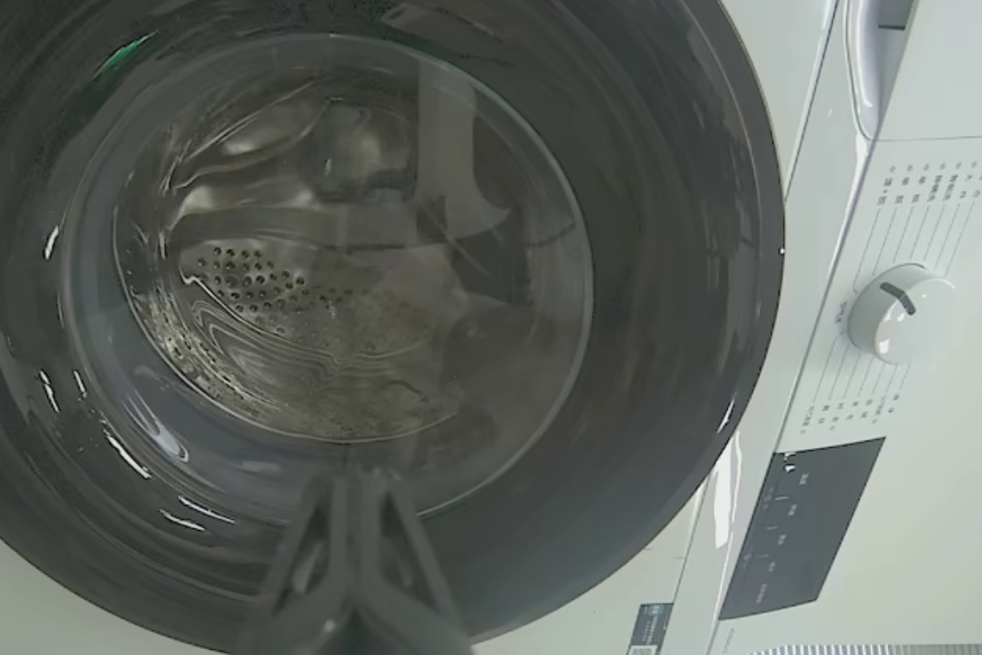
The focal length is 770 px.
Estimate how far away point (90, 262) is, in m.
0.456
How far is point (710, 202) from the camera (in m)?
0.378
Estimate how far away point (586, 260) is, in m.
0.426
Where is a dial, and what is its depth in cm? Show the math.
Position in the image: (902, 309)
Edges: (878, 358), (927, 268)
Size in pixels = sqrt((927 - 878)^2 + (358 - 268)^2) = 102 px
Actual size ≈ 5.6 cm
Distance from the camera = focal length * actual size / size in pixels = 770 * 5.6 / 102 = 42.3 cm
